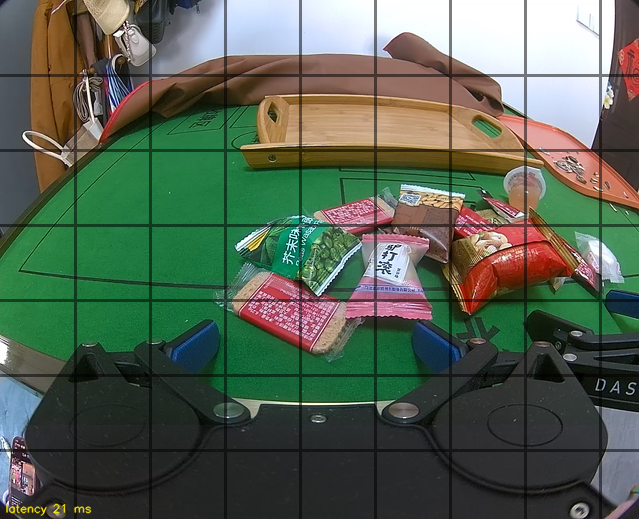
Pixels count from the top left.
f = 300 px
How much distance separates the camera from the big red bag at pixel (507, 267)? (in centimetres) The big red bag at pixel (507, 267) sits about 15.1 cm away.
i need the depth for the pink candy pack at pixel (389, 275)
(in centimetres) About 15.7 cm.
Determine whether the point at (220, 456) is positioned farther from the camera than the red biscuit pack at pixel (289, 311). nope
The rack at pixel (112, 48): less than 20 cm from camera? nope
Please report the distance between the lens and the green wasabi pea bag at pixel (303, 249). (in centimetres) Approximately 17.7 cm.
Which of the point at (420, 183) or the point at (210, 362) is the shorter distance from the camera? Going with the point at (210, 362).
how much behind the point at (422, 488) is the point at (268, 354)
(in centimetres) The gap is 11.0 cm.
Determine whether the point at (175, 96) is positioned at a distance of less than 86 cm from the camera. yep
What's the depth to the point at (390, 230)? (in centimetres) I'd say 22.5 cm.
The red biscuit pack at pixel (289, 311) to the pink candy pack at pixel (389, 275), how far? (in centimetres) ~5.8 cm
